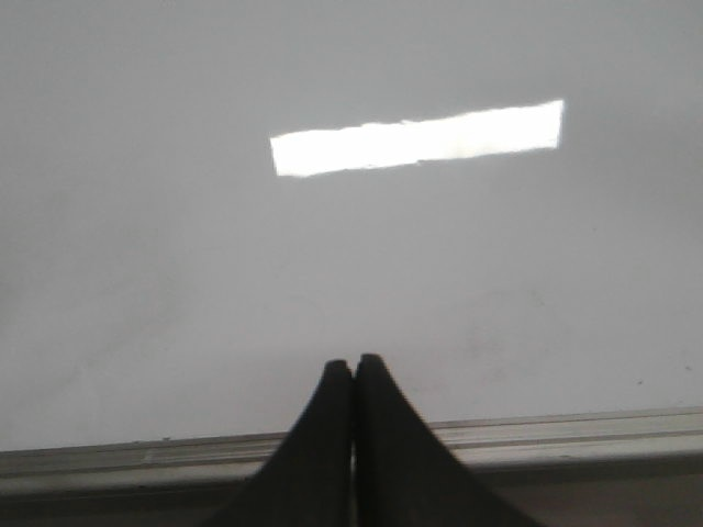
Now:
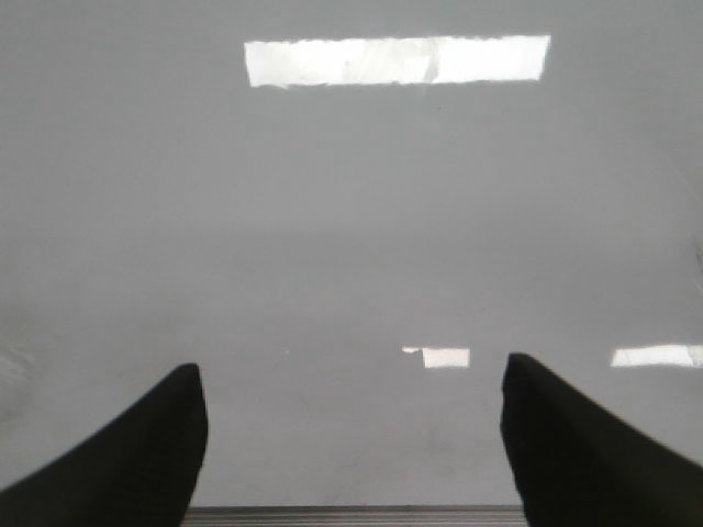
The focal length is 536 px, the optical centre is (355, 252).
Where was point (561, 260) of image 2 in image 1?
[603, 126]
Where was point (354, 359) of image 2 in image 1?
[371, 254]
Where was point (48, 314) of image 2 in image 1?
[30, 230]
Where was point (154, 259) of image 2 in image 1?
[145, 165]
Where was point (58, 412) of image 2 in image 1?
[34, 336]
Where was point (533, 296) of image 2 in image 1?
[575, 168]
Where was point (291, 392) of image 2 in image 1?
[300, 296]
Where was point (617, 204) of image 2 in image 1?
[658, 63]
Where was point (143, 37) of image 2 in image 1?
out of view
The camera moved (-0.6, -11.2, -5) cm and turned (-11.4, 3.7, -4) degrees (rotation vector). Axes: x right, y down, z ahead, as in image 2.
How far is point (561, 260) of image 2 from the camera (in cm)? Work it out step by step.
Same point in image 1: (603, 126)
Lens distortion: small
Without the rotation = (603, 126) rotated by (11.4, -3.7, 4) degrees = (589, 30)
Parallax in y = 30 - 260 = -230 px
Pixels from centre = 30 - 252 = -222 px
Depth = (focal length * move down - pixels from centre * move ahead) / parallax = (536 * (-11.2) - (-222) * (-5)) / (-230) = (-6003.2 - 1110) / (-230) = -7113.2 / (-230) = 30.9 cm
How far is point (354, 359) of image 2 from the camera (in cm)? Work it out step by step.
Same point in image 1: (371, 254)
Lens distortion: small
Without the rotation = (371, 254) rotated by (11.4, -3.7, 4) degrees = (340, 146)
Parallax in y = 146 - 359 = -213 px
Pixels from centre = 146 - 252 = -106 px
Depth = (focal length * move down - pixels from centre * move ahead) / parallax = (536 * (-11.2) - (-106) * (-5)) / (-213) = (-6003.2 - 530) / (-213) = -6533.2 / (-213) = 30.7 cm
